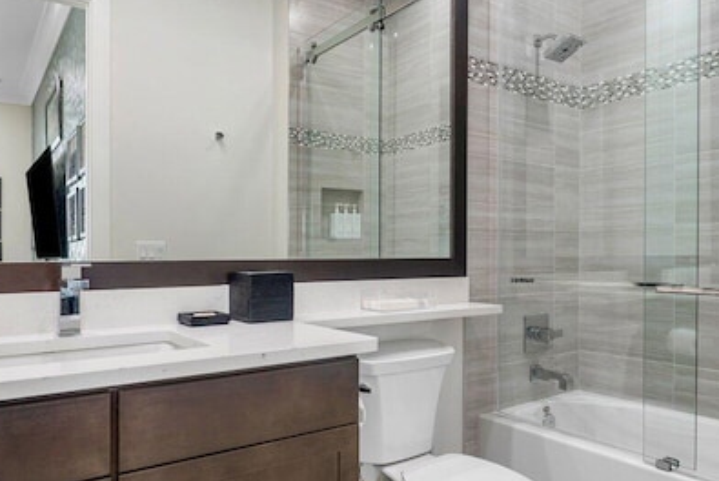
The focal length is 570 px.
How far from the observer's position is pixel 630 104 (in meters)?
2.45

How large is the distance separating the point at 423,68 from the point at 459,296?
0.87m

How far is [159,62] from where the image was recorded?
60.2 inches

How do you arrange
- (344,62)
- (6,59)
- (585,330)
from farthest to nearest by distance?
1. (585,330)
2. (344,62)
3. (6,59)

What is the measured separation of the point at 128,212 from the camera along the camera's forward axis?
58.5 inches

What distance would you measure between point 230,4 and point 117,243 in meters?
0.76

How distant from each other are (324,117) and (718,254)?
161cm

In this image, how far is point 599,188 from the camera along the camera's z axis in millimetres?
2559

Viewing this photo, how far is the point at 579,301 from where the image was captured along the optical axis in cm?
253

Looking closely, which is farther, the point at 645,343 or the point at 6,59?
the point at 645,343

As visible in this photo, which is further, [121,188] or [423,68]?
[423,68]

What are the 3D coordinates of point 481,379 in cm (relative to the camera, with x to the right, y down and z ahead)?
(49, 56, 226)

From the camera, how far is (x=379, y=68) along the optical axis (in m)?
2.00

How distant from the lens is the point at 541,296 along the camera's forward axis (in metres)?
2.41

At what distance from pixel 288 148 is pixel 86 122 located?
559 mm

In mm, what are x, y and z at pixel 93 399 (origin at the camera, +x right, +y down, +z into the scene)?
(-438, 263, 958)

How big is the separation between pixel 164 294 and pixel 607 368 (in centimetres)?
191

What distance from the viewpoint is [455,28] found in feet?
7.04

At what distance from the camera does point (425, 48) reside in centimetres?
211

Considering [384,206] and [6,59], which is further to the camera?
[384,206]

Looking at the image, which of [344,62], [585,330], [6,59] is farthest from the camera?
[585,330]

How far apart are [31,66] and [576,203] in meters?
2.16

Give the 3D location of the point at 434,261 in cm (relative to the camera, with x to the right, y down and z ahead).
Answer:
(28, 8, 208)
